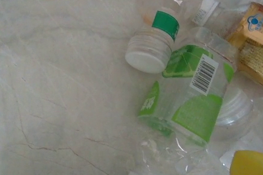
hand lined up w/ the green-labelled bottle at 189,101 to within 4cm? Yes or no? No.
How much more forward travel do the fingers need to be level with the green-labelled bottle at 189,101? 9.3cm.
